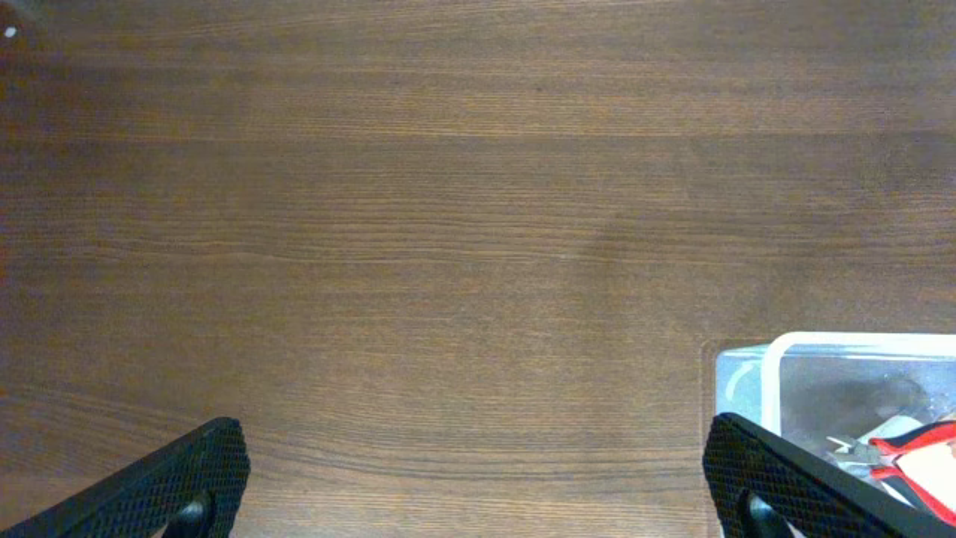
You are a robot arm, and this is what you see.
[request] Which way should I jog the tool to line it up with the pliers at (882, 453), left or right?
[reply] Right
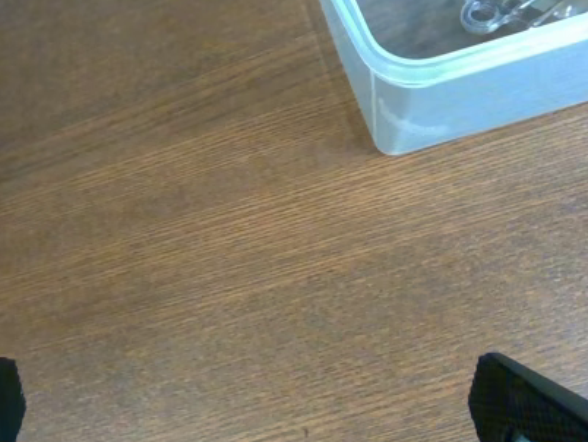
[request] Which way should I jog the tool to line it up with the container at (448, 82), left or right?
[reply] Right
